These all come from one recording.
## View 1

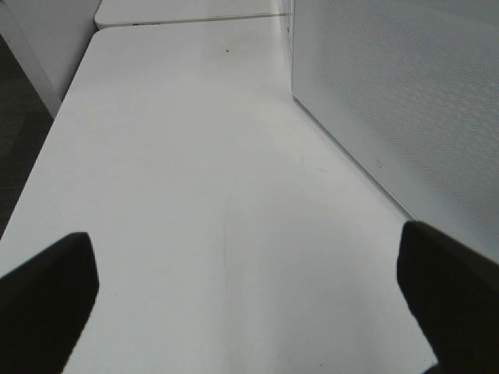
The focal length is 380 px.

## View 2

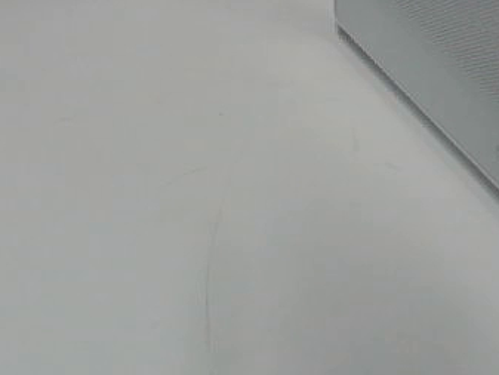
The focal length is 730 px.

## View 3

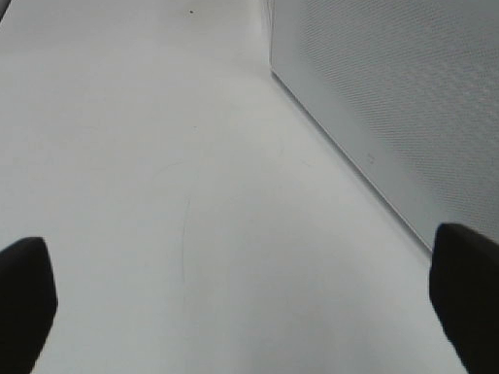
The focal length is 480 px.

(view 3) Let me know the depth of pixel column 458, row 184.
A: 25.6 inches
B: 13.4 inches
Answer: B
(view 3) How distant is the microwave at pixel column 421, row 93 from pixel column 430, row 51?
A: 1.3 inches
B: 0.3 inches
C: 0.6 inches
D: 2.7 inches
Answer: A
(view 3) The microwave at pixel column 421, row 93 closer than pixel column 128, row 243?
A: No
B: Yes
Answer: B
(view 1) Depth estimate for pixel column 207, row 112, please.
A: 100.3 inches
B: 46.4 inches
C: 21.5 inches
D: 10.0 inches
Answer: C
